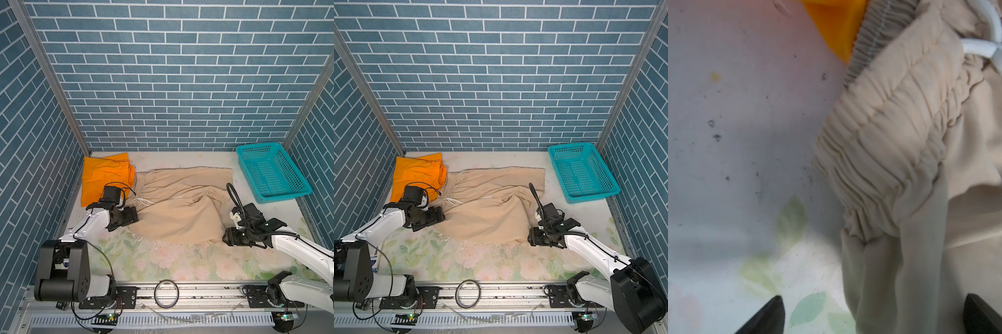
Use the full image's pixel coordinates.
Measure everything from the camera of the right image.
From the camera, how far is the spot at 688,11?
0.109 m
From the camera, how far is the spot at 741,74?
0.112 m
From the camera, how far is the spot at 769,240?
0.120 m
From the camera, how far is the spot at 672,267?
0.118 m
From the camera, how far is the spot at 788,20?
0.111 m
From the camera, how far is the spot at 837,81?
0.115 m
